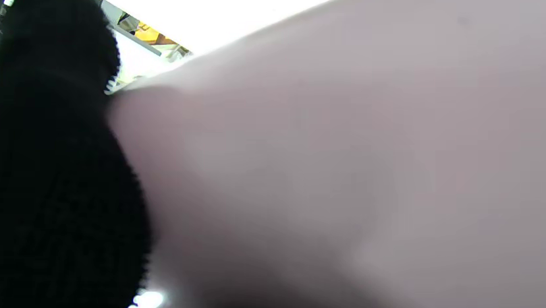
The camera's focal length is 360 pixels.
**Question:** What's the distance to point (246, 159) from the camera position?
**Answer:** Roughly 60 mm

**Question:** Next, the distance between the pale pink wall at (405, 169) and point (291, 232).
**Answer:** Roughly 21 mm

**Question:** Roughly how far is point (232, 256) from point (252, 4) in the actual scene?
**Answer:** Roughly 429 mm

